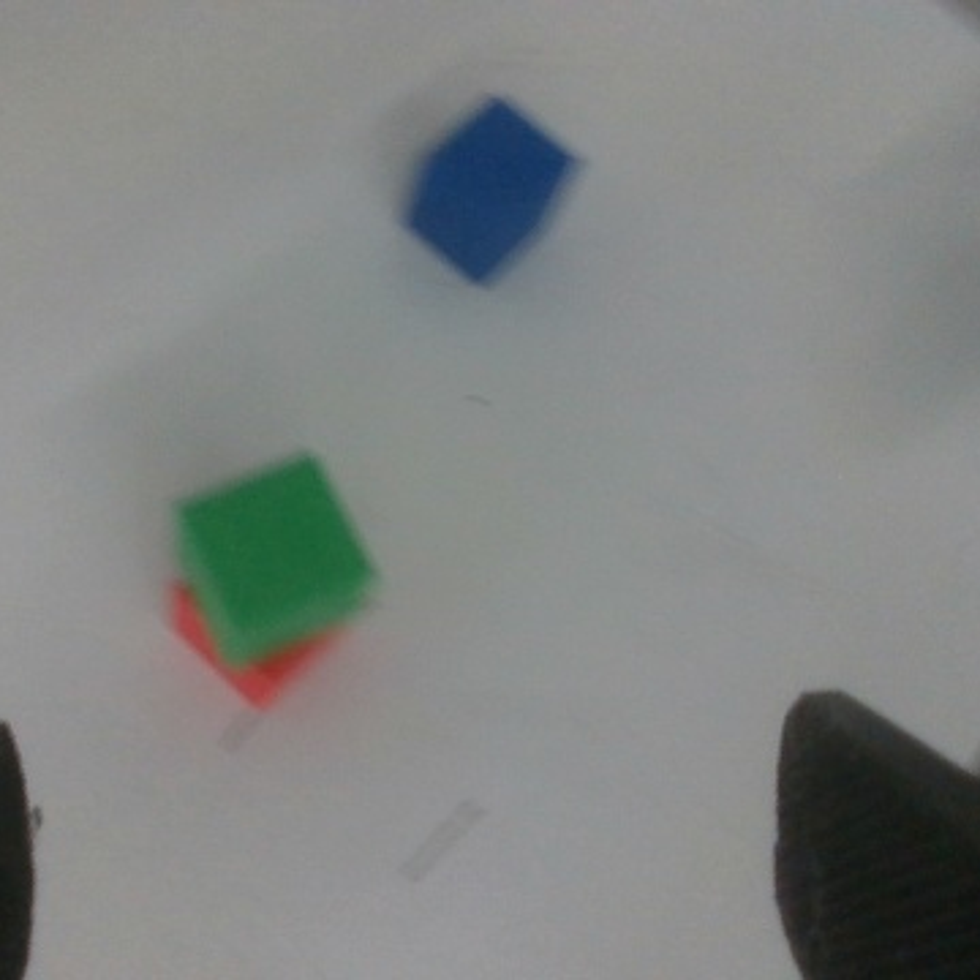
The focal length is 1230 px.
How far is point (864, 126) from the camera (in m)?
0.648
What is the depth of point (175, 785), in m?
0.469
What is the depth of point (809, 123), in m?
0.645
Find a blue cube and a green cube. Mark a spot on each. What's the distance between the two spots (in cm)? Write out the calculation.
Blue cube: pixel (494, 172), depth ≈ 53.7 cm
Green cube: pixel (270, 553), depth ≈ 39.3 cm
Difference in the image plane ≈ 18.0 cm
Depth difference = 53.7 − 39.3 = 14.4 cm
Straight-line distance = √(difference in the image plane² + depth difference²) = √(18.0² + 14.4²) = 23.1 cm
